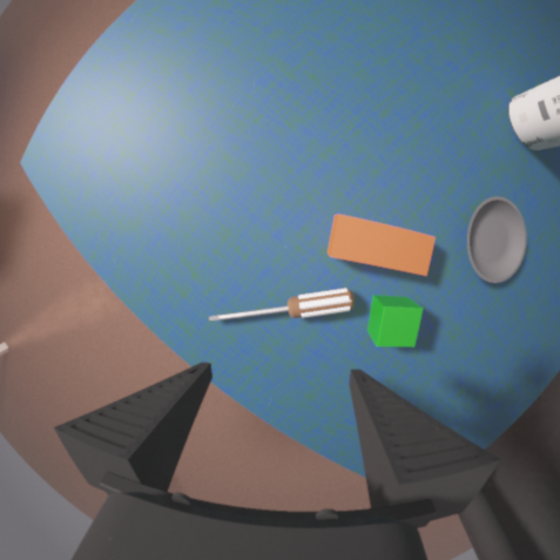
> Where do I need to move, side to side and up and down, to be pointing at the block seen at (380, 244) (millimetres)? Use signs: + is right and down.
+71, -56
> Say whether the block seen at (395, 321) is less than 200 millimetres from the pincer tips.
yes
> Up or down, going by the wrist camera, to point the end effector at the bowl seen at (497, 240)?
up
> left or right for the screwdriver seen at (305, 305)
right
